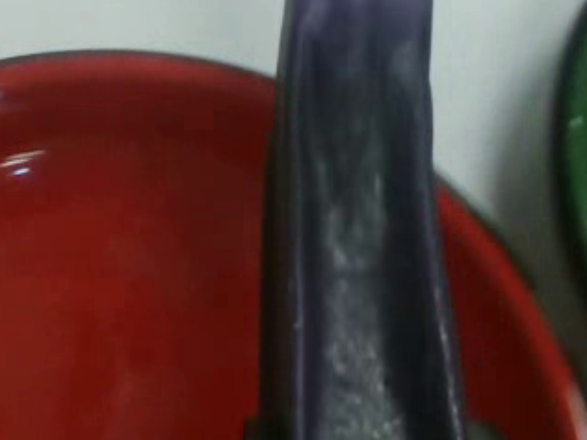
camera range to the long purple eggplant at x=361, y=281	19 centimetres.
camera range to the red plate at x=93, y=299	30 centimetres.
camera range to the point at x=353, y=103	20 centimetres.
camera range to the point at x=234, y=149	31 centimetres.
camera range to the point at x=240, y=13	35 centimetres.
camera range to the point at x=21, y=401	29 centimetres.
